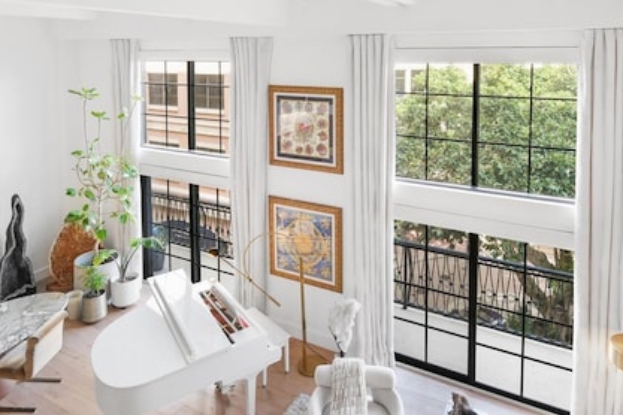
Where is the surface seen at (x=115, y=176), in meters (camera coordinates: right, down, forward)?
(-2.75, -0.43, 7.91)

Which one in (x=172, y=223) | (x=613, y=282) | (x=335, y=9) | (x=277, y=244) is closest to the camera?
(x=613, y=282)

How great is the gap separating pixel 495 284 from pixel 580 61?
2160mm

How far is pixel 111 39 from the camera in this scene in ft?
24.6

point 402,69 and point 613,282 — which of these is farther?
point 402,69

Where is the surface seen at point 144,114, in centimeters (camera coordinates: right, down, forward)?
(-233, -130, 787)

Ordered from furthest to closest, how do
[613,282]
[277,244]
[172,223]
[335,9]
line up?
[172,223] > [277,244] > [335,9] > [613,282]

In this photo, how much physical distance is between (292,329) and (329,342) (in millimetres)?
510

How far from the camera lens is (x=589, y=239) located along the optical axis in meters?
4.83

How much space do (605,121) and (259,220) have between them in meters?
3.65

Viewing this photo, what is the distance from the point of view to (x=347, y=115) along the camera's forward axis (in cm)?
595

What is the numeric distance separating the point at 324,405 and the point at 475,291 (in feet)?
6.52

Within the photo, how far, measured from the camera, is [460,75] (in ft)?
18.2

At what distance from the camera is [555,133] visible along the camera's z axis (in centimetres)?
521

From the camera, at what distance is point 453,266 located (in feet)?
19.2

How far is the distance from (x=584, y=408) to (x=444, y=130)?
9.04 ft

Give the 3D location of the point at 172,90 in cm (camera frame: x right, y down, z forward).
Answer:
(-185, -156, 755)

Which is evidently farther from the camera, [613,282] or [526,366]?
[526,366]

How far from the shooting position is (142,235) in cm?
806

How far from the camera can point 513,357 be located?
19.0 ft

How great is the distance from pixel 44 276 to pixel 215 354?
4.71 meters

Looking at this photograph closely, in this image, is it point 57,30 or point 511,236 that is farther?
point 57,30

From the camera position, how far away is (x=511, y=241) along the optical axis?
18.1 feet
